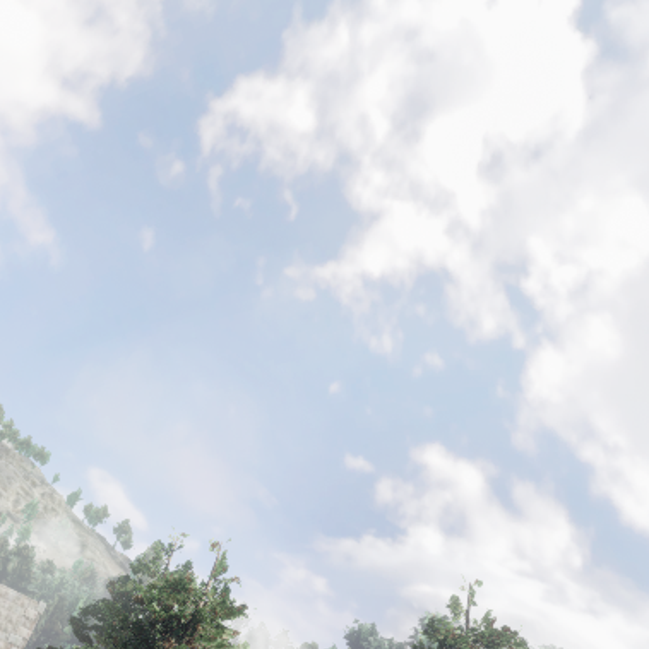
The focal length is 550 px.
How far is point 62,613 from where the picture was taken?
2261 inches

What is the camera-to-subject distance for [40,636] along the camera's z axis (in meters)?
55.9

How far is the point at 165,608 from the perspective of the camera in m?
11.7

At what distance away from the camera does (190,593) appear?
12571 mm
